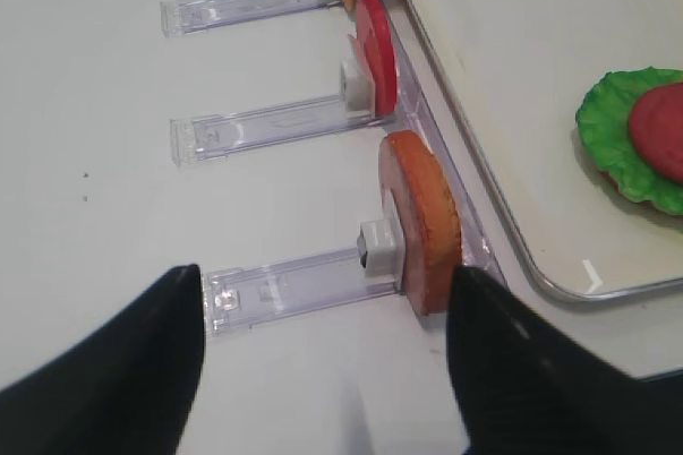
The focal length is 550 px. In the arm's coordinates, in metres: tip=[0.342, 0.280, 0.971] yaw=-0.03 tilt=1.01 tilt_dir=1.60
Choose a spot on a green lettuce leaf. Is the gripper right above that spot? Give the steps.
Green lettuce leaf: at (606, 109)
Spot straight below the gripper: (358, 445)
Gap right in the picture ≈ 0.174 m
Gap up in the picture ≈ 0.194 m
Picture right, in the arm's axes = (cos(yaw), sin(yaw)) = (cos(-0.03), sin(-0.03)) = (1.000, -0.030)
Picture up, in the arm's axes = (-sin(yaw), cos(yaw)) = (0.030, 1.000)
Move = gap right * picture right + gap up * picture up = 0.174 * (1.000, -0.030) + 0.194 * (0.030, 1.000) = (0.180, 0.189) m
New position = tip + move = (0.342, 0.280) + (0.180, 0.189) = (0.522, 0.469) m
Length of the move = sqrt(0.180^2 + 0.189^2) = 0.261 m
Lined up (within 0.02 m)? 0.261 >= 0.02, so no
